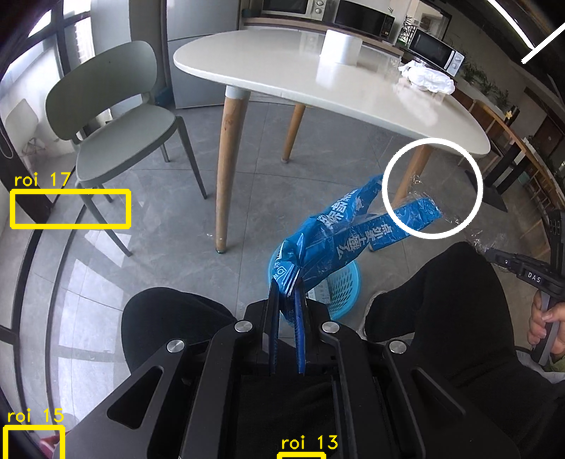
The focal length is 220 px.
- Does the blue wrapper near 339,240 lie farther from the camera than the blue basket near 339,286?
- no
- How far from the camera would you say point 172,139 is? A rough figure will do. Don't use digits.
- forty-four inches
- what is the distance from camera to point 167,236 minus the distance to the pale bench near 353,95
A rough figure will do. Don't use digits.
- twenty-four inches
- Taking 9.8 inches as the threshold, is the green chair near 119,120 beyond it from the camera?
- yes
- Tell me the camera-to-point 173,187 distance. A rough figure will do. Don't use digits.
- thirty-seven inches
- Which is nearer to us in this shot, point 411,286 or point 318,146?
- point 411,286
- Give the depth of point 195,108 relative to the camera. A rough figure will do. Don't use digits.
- fifty-two inches
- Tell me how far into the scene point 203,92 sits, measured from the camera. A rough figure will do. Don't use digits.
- forty-nine inches
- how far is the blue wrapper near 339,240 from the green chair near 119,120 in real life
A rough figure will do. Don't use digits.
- thirty-six inches
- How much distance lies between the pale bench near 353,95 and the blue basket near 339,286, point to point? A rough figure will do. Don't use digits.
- twenty-two inches
